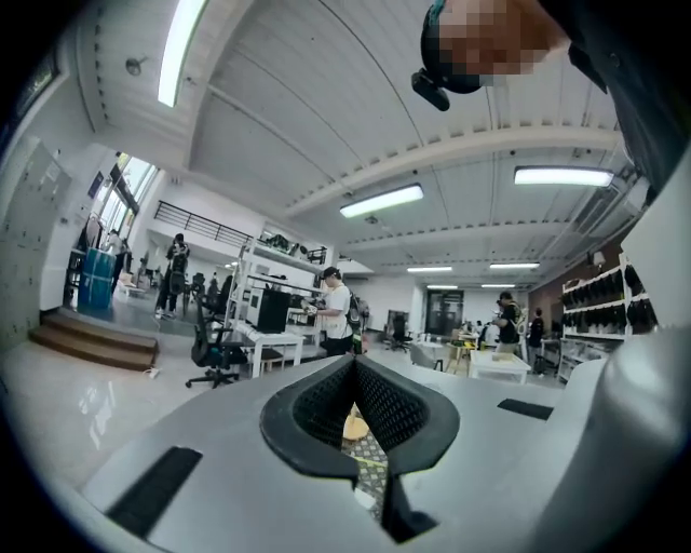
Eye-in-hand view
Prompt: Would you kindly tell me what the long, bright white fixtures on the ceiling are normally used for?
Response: They are normally used to light the room.

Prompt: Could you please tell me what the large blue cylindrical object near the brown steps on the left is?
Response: A blue drum or barrel

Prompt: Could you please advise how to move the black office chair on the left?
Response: Roll it gently on its casters

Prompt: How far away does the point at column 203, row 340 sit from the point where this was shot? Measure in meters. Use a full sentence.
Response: The camera's distance to the point at column 203, row 340 comes out to 1.21 m.

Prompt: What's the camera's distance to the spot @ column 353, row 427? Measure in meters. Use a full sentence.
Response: From the lens, the spot @ column 353, row 427 is about 0.58 m away.

